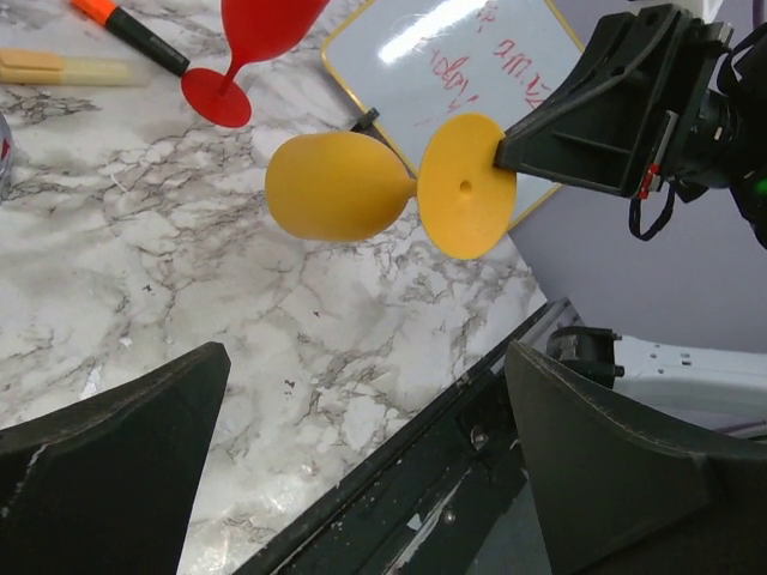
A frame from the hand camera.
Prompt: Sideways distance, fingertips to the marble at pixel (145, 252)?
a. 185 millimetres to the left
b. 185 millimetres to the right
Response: a

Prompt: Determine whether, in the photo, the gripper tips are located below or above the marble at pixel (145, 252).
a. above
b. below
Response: b

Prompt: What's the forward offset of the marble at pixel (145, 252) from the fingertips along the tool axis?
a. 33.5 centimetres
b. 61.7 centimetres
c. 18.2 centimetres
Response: c

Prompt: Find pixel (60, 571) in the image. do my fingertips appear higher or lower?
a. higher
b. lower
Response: a

